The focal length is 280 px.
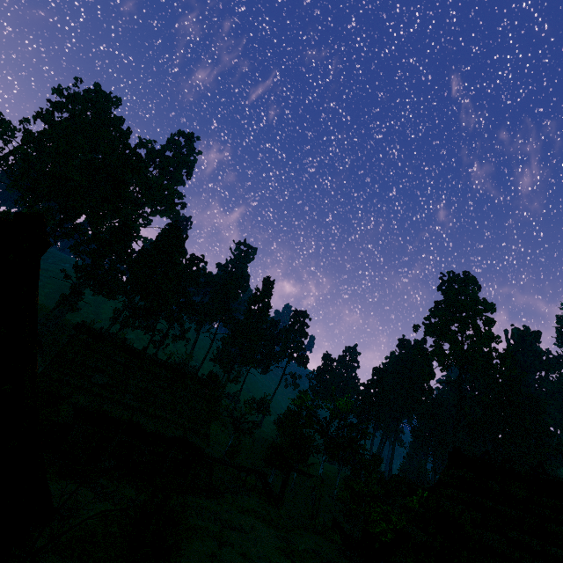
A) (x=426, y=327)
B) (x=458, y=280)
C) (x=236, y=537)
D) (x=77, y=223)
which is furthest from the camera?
(x=458, y=280)

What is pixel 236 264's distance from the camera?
78.8 m

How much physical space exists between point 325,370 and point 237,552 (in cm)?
5933

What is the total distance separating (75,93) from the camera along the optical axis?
6081cm

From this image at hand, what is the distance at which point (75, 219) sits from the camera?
143ft

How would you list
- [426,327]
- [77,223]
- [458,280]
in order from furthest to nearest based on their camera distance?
[458,280]
[426,327]
[77,223]

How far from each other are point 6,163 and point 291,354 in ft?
207

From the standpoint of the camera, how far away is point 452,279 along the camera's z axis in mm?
70375

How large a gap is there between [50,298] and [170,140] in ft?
167

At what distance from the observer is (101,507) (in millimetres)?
13719

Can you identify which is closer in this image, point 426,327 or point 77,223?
point 77,223

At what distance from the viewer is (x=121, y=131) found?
60.5 m

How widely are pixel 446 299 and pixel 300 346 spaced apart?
3602 cm

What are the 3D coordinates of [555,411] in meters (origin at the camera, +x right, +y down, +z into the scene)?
(73.37, 34.74, 75.38)

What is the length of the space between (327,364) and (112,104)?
77155mm

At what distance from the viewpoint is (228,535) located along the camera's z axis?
1619cm

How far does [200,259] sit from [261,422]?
39.9m

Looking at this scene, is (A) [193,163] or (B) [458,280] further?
(A) [193,163]

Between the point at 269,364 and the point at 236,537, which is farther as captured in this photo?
the point at 269,364

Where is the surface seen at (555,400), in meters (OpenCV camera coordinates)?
(73.25, 31.86, 75.25)

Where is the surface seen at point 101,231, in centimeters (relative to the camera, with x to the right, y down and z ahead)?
(-3097, -856, 4847)

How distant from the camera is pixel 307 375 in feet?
241

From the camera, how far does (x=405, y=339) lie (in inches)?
3039
